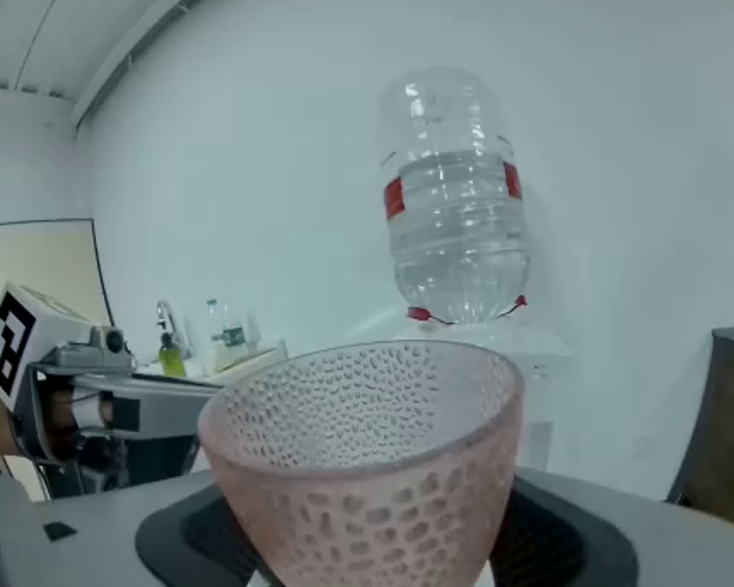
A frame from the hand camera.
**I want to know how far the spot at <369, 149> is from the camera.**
approx. 69.1 centimetres

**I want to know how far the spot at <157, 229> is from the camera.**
approx. 101.4 centimetres

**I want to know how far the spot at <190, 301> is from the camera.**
approx. 97.4 centimetres

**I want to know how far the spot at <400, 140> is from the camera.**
approx. 38.0 centimetres

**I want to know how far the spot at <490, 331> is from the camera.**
approx. 37.5 centimetres

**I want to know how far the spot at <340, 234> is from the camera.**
approx. 73.9 centimetres

